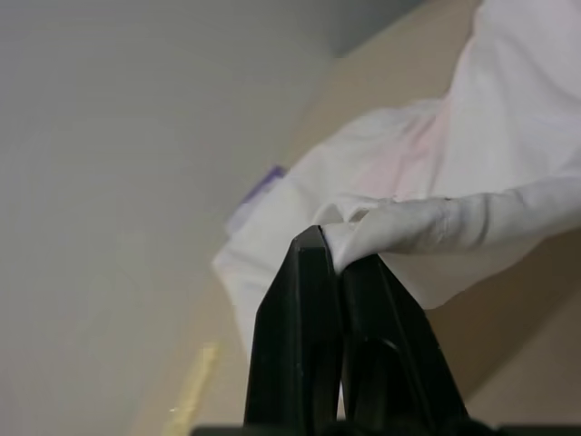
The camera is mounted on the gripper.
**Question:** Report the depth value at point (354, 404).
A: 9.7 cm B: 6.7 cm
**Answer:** B

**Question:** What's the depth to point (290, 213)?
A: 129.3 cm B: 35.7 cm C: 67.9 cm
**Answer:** B

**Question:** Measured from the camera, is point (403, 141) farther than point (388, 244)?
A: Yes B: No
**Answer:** A

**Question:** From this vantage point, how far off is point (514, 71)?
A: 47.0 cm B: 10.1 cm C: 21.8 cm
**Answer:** C

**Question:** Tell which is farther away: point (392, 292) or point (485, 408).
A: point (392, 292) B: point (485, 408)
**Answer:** B

